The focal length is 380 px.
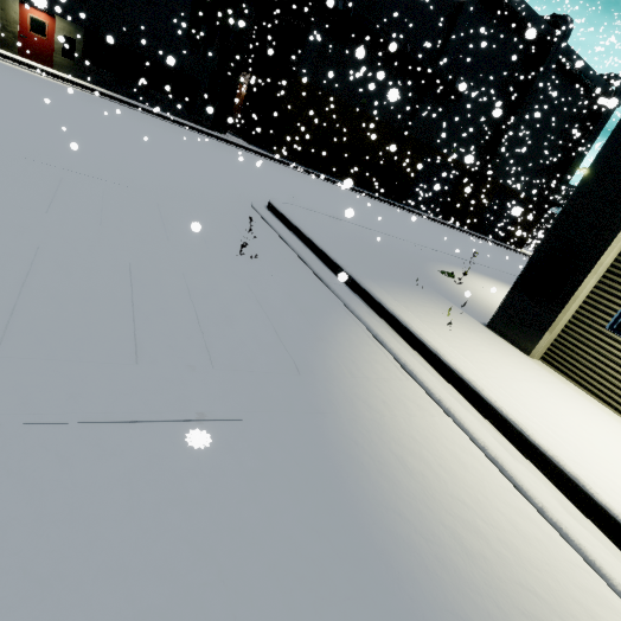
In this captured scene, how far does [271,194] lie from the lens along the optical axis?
1266 centimetres

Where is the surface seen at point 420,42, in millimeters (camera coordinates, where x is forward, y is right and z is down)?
(28202, 7788, -18924)

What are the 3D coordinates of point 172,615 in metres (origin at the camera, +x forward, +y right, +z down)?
(1.49, -0.57, 1.26)

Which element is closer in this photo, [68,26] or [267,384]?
[267,384]

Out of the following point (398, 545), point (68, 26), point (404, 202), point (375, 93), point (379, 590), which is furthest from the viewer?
point (404, 202)

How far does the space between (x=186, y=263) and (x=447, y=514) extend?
394cm

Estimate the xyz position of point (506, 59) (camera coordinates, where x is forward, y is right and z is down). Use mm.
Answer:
(31507, 15619, -19809)

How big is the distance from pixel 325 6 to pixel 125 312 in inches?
1073

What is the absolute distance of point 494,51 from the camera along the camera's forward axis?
3077 cm

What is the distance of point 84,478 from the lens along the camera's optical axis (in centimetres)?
188

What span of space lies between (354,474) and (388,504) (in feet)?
0.94

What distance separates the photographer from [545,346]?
5811 millimetres

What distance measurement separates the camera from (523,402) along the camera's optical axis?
4.14 metres

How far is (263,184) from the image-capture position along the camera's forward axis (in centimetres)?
1415

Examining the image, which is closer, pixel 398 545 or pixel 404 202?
pixel 398 545

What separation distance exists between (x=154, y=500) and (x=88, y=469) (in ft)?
1.26

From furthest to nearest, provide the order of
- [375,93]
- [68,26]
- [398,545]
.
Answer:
[375,93]
[68,26]
[398,545]

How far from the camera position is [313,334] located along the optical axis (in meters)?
4.35

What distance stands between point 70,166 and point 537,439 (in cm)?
809

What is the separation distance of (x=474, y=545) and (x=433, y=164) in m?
35.9

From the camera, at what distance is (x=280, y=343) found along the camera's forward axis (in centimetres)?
390

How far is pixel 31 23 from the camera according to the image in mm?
20029

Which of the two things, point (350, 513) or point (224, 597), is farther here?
point (350, 513)
